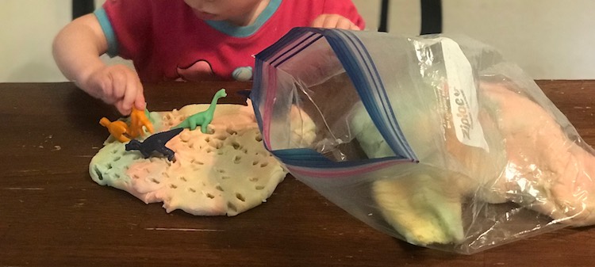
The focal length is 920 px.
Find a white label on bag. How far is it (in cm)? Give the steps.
Pixel: (462, 95)
Endpoints: (449, 39), (474, 146)
Size in pixels = √((474 − 449)² + (146 − 39)²) = 110 px
Real size ≈ 10.6 cm
Depth = focal length × real size / size in pixels = 920 × 10.6 / 110 = 88.7 cm
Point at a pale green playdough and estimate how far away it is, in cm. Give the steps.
Pixel: (197, 164)
Endpoints: (89, 170), (278, 161)
Size in pixels = √((278 − 89)² + (170 − 161)²) = 189 px
Real size ≈ 20.0 cm
Depth = focal length × real size / size in pixels = 920 × 20.0 / 189 = 97.4 cm
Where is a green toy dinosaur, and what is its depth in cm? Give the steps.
Pixel: (202, 115)
Endpoints: (172, 128), (226, 93)
Size in pixels = √((226 − 172)² + (128 − 93)²) = 64 px
Real size ≈ 7.3 cm
Depth = focal length × real size / size in pixels = 920 × 7.3 / 64 = 104.9 cm
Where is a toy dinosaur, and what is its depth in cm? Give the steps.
Pixel: (155, 144)
Endpoints: (126, 150), (183, 129)
Size in pixels = √((183 − 126)² + (150 − 129)²) = 61 px
Real size ≈ 6.6 cm
Depth = focal length × real size / size in pixels = 920 × 6.6 / 61 = 99.5 cm
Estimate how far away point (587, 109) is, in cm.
106.8
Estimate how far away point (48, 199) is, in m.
0.964
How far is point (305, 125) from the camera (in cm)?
95.0
